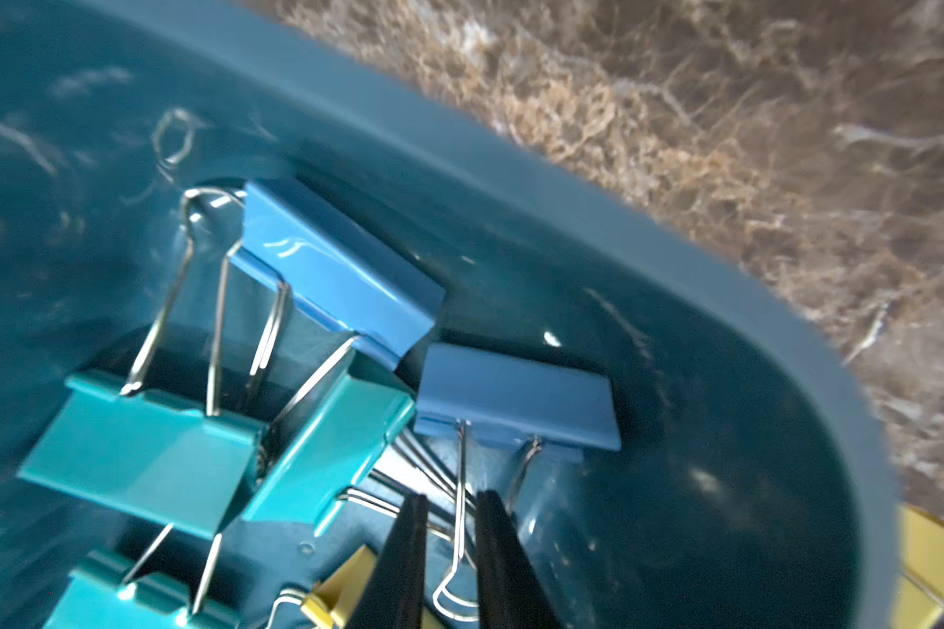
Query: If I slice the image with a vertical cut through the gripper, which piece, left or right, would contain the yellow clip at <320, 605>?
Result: Left.
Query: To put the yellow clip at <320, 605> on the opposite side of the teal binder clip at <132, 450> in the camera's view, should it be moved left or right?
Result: Left.
